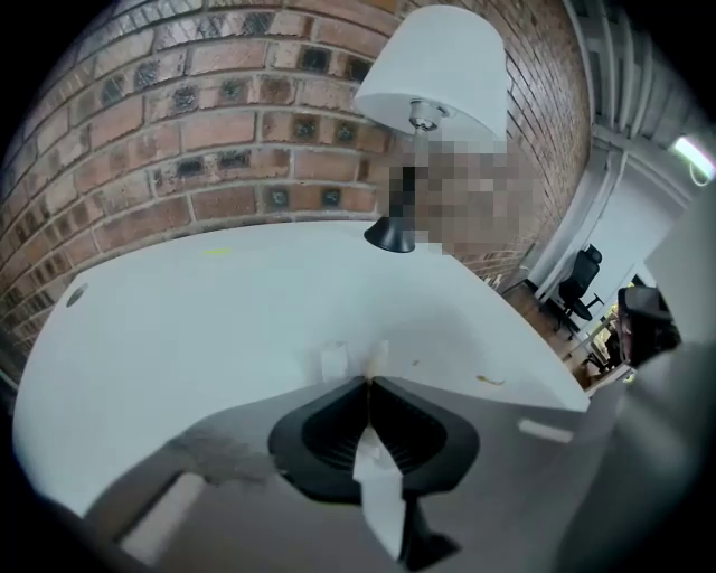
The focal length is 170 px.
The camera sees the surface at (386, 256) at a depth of 261 mm.
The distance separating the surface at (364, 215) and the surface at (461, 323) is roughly 300 mm.
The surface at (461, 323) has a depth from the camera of 179 mm.
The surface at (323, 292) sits 179 mm from the camera.
